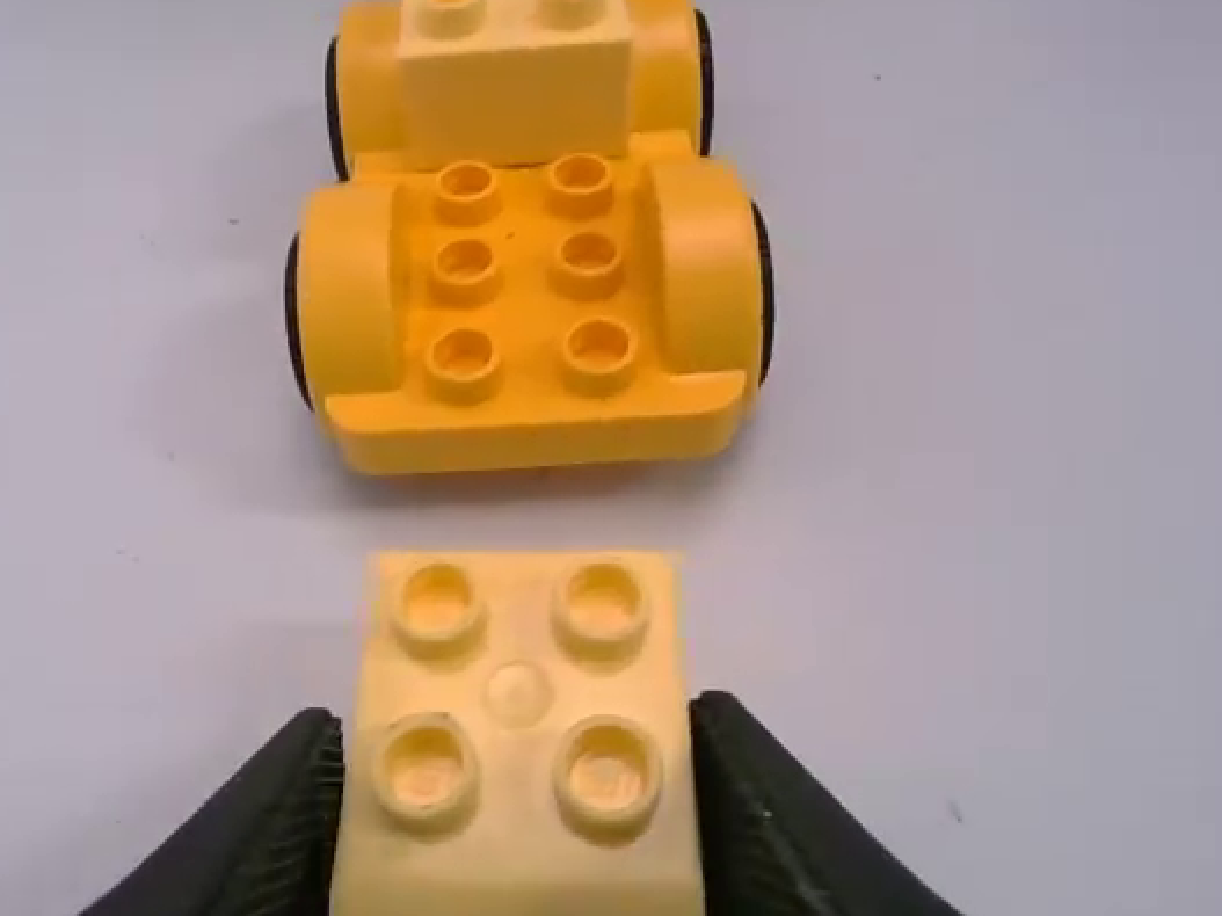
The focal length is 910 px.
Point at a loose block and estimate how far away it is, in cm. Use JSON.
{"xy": [518, 880], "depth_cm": 7.6}
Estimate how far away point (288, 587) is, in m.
0.12
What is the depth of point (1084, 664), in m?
0.11
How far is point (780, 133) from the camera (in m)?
0.17
